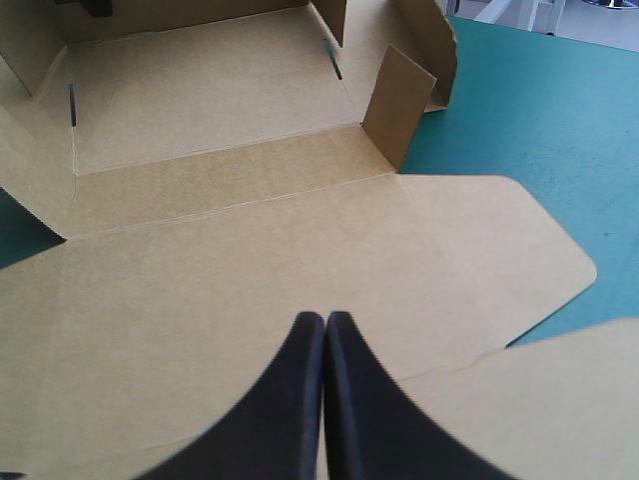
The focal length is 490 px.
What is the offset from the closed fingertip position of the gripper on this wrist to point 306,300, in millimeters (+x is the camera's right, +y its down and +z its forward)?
(-9, 25, 212)

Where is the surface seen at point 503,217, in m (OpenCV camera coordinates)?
(0.149, 0.001, 0.398)

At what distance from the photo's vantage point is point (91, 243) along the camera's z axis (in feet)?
1.238

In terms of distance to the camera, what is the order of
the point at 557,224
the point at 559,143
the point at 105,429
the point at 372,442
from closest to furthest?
1. the point at 372,442
2. the point at 105,429
3. the point at 557,224
4. the point at 559,143

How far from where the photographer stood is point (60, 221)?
389 mm

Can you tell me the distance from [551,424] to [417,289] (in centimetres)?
11.1

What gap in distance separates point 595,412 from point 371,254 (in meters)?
0.166

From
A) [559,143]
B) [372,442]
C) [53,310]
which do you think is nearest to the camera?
[372,442]

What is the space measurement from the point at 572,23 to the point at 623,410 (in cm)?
223.4

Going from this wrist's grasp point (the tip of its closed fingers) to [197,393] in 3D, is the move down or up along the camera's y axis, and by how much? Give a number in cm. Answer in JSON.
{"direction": "down", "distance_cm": 6.9}

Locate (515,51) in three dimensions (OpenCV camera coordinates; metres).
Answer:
(0.254, -0.212, 0.639)

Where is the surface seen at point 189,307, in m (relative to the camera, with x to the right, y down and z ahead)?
(-0.086, 0.061, 0.331)

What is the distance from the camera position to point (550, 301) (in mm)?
335

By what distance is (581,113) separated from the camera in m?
0.522

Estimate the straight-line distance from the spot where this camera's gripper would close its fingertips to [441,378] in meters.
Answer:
0.195

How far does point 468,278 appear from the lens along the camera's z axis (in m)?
0.349

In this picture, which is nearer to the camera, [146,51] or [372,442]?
[372,442]

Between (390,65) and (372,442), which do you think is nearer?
(372,442)

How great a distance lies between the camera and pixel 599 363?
0.982 feet

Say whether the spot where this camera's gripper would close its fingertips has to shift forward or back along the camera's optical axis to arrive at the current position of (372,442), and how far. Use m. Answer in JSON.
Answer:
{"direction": "back", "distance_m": 0.054}

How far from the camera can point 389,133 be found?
1.457 feet

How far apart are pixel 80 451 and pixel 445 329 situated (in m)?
0.220

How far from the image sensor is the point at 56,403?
28.3cm

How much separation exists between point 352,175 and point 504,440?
0.243 metres

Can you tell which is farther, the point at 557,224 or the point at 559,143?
the point at 559,143

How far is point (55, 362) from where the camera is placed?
30.2cm

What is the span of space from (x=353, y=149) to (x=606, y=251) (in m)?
0.223
